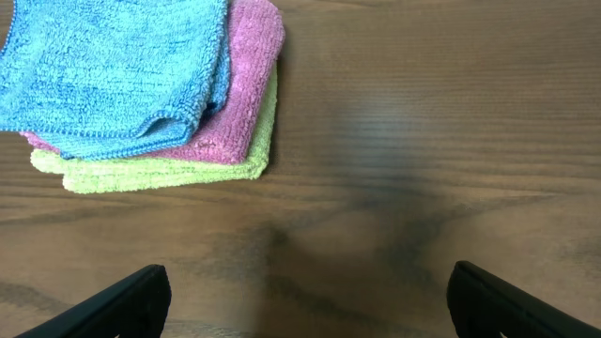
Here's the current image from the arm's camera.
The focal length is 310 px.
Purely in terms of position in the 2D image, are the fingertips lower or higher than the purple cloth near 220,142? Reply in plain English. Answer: In the 2D image, the fingertips appear lower than the purple cloth near 220,142.
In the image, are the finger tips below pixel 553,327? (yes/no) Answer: No.
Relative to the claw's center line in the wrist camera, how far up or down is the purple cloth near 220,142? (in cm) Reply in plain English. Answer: Jog 1.1 centimetres up.
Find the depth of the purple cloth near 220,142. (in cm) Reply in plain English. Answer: It's roughly 16.9 centimetres from the lens.
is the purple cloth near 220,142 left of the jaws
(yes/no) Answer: Yes.
